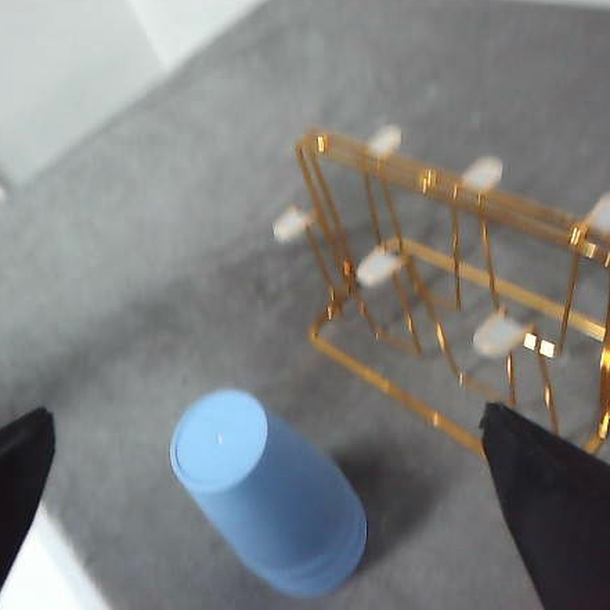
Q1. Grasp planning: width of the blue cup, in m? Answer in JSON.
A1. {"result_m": 0.070}

